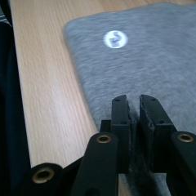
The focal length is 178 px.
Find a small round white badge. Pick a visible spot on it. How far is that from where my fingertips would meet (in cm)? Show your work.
Where the fingertips would meet: pixel (132, 108), depth: about 11.2 cm
Small round white badge: pixel (115, 39), depth: about 19.9 cm
Ahead = object depth - fingertip depth = 19.9 - 11.2 = 8.7 cm
Right of the fingertips: about -1.2 cm
Down from the fingertips: about -7.2 cm
Distance = sqrt(ahead^2 + right^2 + down^2) = sqrt(8.7^2 + (-1.2)^2 + (-7.2)^2) = 11.4 cm
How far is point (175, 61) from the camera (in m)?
0.187
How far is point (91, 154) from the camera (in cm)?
6.2
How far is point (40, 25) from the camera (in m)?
0.213
